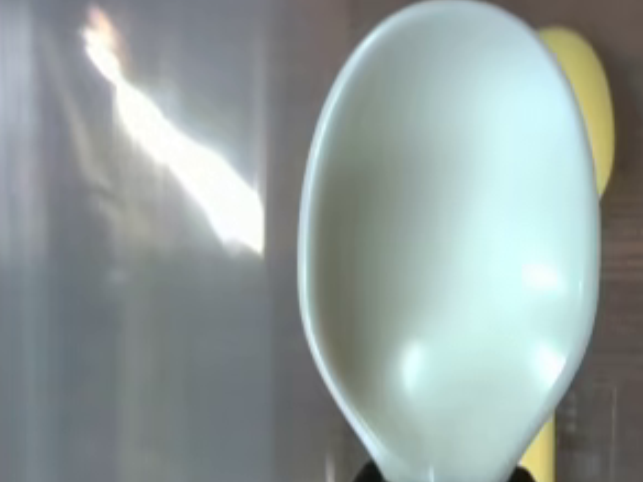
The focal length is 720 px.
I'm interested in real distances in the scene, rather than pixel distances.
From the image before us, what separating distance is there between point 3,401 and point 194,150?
119 millimetres

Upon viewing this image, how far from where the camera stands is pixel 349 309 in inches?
3.27

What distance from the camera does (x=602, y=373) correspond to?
0.177m

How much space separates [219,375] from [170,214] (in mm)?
53

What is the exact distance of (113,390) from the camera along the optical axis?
9.87 inches

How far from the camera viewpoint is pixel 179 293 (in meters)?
0.236

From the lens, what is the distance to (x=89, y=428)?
0.257 metres

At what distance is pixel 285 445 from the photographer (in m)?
0.222

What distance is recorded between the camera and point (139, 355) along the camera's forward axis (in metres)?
0.245

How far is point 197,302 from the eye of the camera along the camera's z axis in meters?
0.233

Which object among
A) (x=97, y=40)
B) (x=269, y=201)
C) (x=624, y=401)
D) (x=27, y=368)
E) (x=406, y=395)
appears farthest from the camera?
(x=27, y=368)

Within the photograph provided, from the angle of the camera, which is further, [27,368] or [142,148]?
[27,368]

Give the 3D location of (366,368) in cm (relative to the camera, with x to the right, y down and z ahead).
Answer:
(0.5, 1.5, 8.2)

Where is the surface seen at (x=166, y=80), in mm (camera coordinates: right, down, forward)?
(-47, -50, 233)

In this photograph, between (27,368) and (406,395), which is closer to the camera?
(406,395)

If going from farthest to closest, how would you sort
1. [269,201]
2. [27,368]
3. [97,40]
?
1. [27,368]
2. [97,40]
3. [269,201]

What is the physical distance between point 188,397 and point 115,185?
7.2 centimetres

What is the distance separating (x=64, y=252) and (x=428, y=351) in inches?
7.85

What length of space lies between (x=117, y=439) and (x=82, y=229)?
0.070m

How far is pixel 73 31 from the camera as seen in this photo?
9.78 inches

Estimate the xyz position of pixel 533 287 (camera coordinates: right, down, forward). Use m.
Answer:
(0.024, 0.005, 0.079)

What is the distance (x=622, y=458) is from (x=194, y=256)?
0.139 metres

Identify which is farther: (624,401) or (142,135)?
(142,135)
